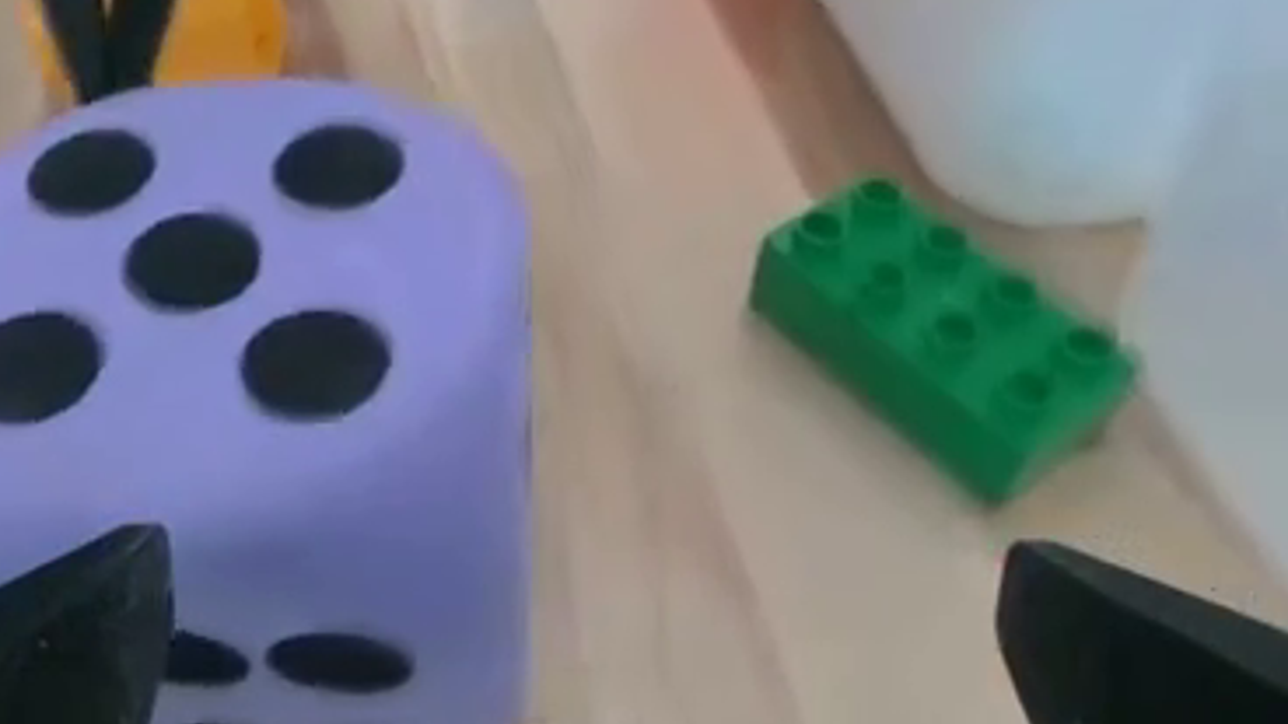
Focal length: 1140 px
Operator: In 'from the camera, the green brick near 985,368 is on the ___ of the purple die near 208,348', which option is correct, right or left? Answer in JSON.
Robot: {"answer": "right"}
Operator: Pulling a blind down over this picture from the top, which disappears first: the yellow brick near 229,15 or the purple die near 208,348? Answer in JSON.
Robot: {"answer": "the yellow brick"}
Operator: Were both items moved onto the same ray from the camera without changing their distances, which would be the occluded one, the purple die near 208,348 or the green brick near 985,368? Answer in JSON.
Robot: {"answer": "the green brick"}
Operator: Suppose wrapping paper unrolled sideways across the frame reached the purple die near 208,348 first and the green brick near 985,368 second. Which edge, right or left, did it start at? Answer in JSON.
Robot: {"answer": "left"}
Operator: Compared with the green brick near 985,368, does the purple die near 208,348 need the focus ring turned more toward infinity? Answer in JSON.
Robot: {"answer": "no"}
